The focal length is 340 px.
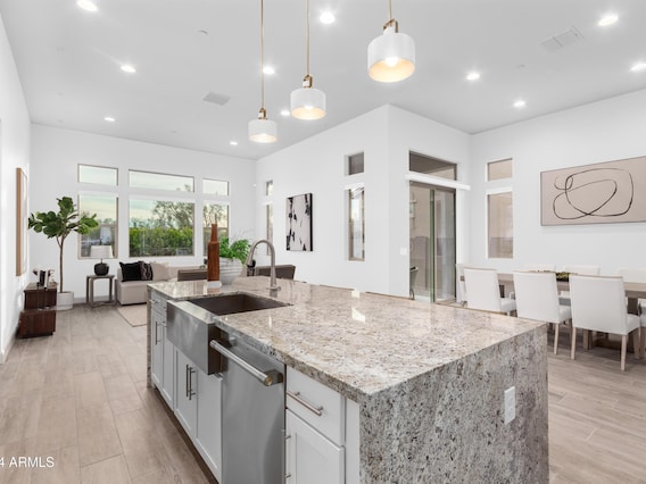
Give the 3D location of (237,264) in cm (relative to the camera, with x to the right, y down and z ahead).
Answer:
(-67, 18, 274)

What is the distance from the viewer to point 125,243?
761 centimetres

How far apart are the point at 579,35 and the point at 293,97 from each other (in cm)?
334

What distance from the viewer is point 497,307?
3.89m

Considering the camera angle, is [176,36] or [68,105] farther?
[68,105]

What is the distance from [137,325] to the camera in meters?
5.12

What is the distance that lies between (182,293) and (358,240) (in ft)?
13.3

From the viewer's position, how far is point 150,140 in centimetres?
763

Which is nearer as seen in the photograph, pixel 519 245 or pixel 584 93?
pixel 584 93

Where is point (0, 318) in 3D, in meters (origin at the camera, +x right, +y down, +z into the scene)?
(-3.17, 0.76, 3.54)

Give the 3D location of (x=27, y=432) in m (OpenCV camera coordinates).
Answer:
(-1.90, 1.23, 2.31)

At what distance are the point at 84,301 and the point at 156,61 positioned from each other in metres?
5.24

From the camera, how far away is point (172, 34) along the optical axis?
3.72m

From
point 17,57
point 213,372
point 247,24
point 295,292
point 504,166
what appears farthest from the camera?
point 504,166

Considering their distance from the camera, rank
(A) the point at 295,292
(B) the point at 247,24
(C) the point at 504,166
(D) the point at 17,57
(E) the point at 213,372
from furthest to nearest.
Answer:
(C) the point at 504,166, (D) the point at 17,57, (B) the point at 247,24, (A) the point at 295,292, (E) the point at 213,372

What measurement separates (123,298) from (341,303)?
6099 millimetres

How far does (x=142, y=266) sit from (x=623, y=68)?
830cm

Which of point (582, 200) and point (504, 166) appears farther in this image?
point (504, 166)

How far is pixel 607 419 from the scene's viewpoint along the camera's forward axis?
2.28 metres

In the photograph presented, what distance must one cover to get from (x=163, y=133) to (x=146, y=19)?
3.94m

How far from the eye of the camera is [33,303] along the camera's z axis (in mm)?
4772

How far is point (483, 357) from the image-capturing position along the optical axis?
112 centimetres

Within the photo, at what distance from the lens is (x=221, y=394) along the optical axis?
1.61m
